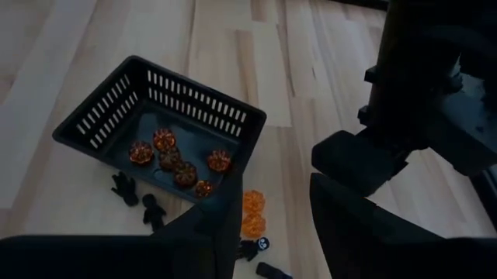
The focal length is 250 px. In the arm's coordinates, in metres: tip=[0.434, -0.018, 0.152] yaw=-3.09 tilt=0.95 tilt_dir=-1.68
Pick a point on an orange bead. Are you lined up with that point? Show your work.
Orange bead: pixel (254, 201)
Where the gripper would land if lowered straight down: (227, 247)
Error right in the image ~ 0.025 m
Error up in the image ~ 0.046 m
Image right, in the arm's axes = (cos(yaw), sin(yaw)) = (cos(-3.09), sin(-3.09)) = (-0.999, -0.052)
Image up, in the arm's axes = (-sin(yaw), cos(yaw)) = (0.052, -0.999)
Move = error right * image right + error up * image up = 0.025 * (-0.999, -0.052) + 0.046 * (0.052, -0.999) = (-0.023, -0.047) m
New position = tip + move = (0.434, -0.018) + (-0.023, -0.047) = (0.411, -0.065) m
Length of the move = sqrt((-0.023)**2 + (-0.047)**2) = 0.052 m
Lined up (within 0.02 m)? 0.052 >= 0.02, so no
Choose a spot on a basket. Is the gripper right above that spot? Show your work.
Basket: pixel (145, 99)
Where the gripper would land if lowered straight down: (227, 247)
Error right in the image ~ -0.105 m
Error up in the image ~ 0.152 m
Image right, in the arm's axes = (cos(yaw), sin(yaw)) = (cos(-3.09), sin(-3.09)) = (-0.999, -0.052)
Image up, in the arm's axes = (-sin(yaw), cos(yaw)) = (0.052, -0.999)
Move = error right * image right + error up * image up = -0.105 * (-0.999, -0.052) + 0.152 * (0.052, -0.999) = (0.113, -0.146) m
New position = tip + move = (0.434, -0.018) + (0.113, -0.146) = (0.547, -0.164) m
Length of the move = sqrt(0.113**2 + (-0.146)**2) = 0.185 m
Lined up (within 0.02 m)? 0.185 >= 0.02, so no
